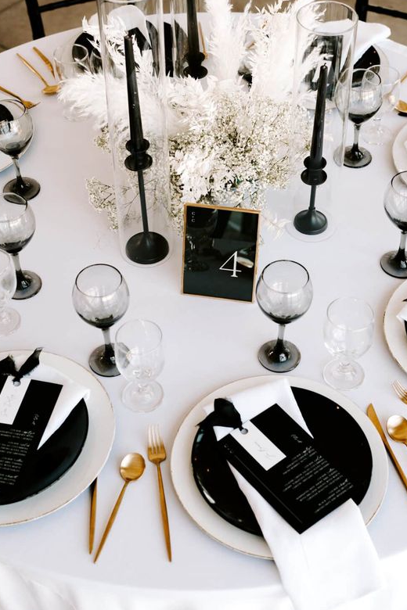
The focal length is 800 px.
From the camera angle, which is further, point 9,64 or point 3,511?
point 9,64

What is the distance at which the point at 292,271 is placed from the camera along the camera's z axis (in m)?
1.46

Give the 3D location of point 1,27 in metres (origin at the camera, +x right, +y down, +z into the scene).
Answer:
(-1.02, -1.39, 3.99)

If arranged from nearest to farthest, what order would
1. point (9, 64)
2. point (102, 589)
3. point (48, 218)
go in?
point (102, 589) < point (48, 218) < point (9, 64)

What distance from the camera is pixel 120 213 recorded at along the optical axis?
166 cm

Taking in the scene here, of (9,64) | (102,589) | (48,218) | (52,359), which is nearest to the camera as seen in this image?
(102,589)

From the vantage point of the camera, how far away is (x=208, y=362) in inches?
59.3

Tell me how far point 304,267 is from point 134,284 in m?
0.36

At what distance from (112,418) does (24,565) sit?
0.28 m

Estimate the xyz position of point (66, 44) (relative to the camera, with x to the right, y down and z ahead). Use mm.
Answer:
(-368, -700, 2124)

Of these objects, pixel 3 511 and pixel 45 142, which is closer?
pixel 3 511

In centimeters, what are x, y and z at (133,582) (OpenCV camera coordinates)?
(-10, 42, 122)

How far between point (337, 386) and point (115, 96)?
68 cm

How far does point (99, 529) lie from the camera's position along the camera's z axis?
50.4 inches

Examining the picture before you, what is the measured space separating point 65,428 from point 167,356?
0.25 m

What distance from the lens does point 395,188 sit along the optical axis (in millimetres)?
1565

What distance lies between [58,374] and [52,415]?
3.7 inches

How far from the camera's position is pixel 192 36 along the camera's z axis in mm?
1984

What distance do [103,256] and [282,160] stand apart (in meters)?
0.43

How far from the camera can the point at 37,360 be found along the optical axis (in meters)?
1.44

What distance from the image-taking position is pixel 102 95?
1.57 meters

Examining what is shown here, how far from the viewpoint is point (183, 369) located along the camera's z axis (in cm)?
150

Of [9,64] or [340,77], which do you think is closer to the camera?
[340,77]
